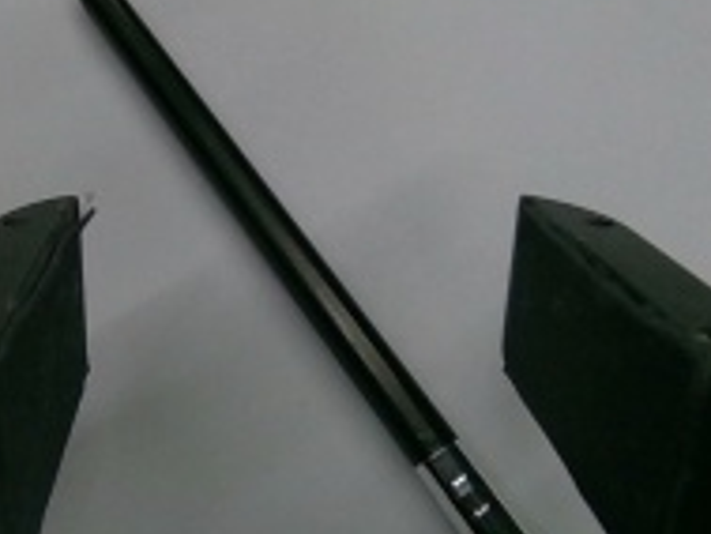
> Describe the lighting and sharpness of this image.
Dim and slightly blurry.
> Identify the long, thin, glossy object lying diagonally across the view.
It looks like a black pen.
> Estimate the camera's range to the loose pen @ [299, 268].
12.4 centimeters
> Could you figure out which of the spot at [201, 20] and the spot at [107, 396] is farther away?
the spot at [201, 20]
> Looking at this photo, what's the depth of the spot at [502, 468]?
12.2 centimeters
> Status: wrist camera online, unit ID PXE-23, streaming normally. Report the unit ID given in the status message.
The unit ID is PXE-23.
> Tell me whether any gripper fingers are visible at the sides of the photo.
Yes, a gripper finger is visible on each side.
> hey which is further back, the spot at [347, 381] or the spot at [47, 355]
the spot at [347, 381]
